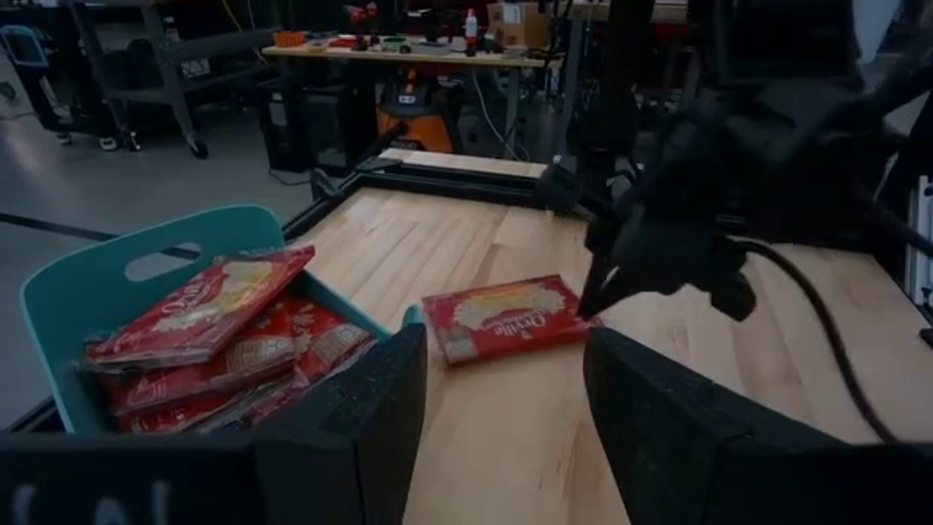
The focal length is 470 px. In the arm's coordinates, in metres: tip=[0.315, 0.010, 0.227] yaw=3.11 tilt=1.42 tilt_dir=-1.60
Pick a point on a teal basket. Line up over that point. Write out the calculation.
Teal basket: pixel (88, 285)
Spot straight below the gripper: below the picture
Offset right in the picture ≈ -0.291 m
Offset up in the picture ≈ 0.209 m
Picture right, in the arm's axes = (cos(yaw), sin(yaw)) = (cos(3.11), sin(3.11)) = (-1.000, 0.032)
Picture up, in the arm's axes = (-sin(yaw), cos(yaw)) = (-0.032, -1.000)
Move = offset right × picture right + offset up × picture up = -0.291 × (-1.000, 0.032) + 0.209 × (-0.032, -1.000) = (0.284, -0.218) m
Goal = tip + move = (0.315, 0.010) + (0.284, -0.218) = (0.599, -0.208) m
Length of the move = √(0.284² + (-0.218)²) = 0.358 m
Lined up already (within 0.02 m)? 0.358 ≥ 0.02, so no
